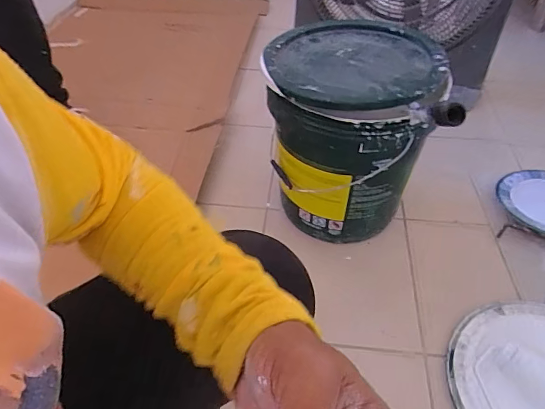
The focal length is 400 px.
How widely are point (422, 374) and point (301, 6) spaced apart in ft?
3.761

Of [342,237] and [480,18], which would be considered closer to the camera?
[342,237]

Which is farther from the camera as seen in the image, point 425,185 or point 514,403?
point 425,185

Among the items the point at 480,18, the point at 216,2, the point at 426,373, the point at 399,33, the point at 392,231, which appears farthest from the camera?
the point at 216,2

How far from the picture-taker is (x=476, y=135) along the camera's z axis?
118.0 centimetres

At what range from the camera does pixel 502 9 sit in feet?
3.679

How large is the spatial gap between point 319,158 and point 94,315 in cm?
41.6

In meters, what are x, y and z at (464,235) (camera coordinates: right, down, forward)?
(0.428, 0.068, 0.901)

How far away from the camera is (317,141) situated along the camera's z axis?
0.657 meters

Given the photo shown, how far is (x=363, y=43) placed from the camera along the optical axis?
776mm

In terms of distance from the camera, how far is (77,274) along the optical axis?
41.1cm

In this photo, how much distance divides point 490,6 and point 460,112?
88.0cm

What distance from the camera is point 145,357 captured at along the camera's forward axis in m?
0.450

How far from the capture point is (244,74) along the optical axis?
1406 mm

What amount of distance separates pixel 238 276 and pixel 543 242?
0.854 m

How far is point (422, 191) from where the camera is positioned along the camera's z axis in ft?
3.232

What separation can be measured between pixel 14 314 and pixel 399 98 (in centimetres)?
55.0

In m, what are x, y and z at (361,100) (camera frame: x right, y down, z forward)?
(0.131, -0.153, 0.593)

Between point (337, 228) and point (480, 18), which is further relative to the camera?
point (480, 18)

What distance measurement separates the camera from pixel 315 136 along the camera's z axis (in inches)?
25.69

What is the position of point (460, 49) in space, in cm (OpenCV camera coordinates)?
(56.1, -46.4, 120.7)

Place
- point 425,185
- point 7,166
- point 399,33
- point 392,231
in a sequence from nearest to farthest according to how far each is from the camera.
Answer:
point 7,166 < point 399,33 < point 392,231 < point 425,185

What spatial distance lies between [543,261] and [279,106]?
2.097 ft
